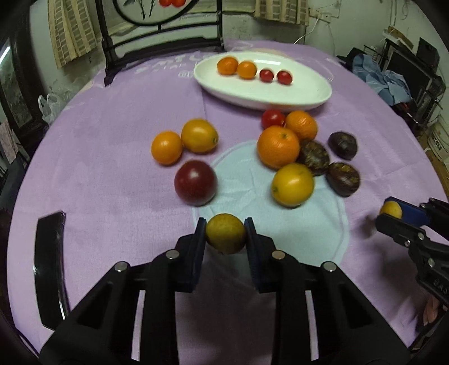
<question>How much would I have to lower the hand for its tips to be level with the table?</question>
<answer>The drop is 0.6 in.</answer>
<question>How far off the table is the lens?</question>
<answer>The camera is at 5.7 in.</answer>
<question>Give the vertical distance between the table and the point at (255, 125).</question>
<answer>It's 0.0 in up.</answer>
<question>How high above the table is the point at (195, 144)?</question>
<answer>It's 0.6 in up.</answer>
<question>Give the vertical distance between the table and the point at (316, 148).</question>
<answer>Its height is 0.7 in.</answer>
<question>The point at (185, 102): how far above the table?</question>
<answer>Its height is 0.0 in.</answer>
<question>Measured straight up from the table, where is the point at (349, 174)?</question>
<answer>It's 0.8 in up.</answer>
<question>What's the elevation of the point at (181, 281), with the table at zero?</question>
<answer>Its height is 2.6 in.</answer>
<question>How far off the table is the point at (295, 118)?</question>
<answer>Its height is 1.1 in.</answer>
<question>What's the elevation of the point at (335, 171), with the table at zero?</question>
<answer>It's 0.6 in up.</answer>
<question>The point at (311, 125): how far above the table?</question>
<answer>Its height is 1.1 in.</answer>
